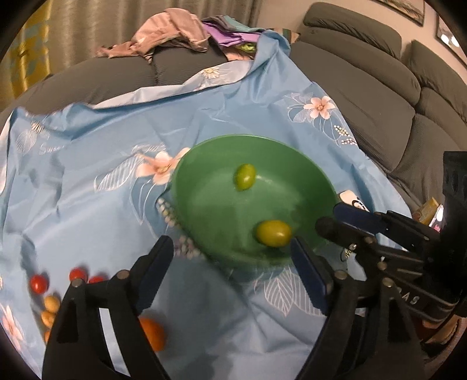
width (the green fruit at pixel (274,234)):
4.7 cm
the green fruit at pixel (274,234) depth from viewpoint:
21.6 cm
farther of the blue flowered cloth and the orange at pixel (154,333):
the blue flowered cloth
